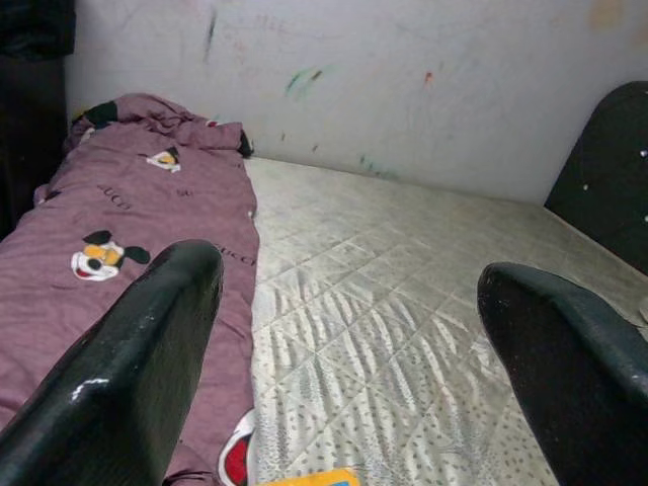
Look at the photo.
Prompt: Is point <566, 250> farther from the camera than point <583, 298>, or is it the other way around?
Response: point <566, 250>

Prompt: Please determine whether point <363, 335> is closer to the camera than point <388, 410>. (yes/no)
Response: No.

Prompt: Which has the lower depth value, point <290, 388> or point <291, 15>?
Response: point <290, 388>

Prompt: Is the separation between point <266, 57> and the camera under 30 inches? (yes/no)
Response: No.

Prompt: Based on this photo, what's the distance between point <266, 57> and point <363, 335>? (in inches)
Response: 37.2

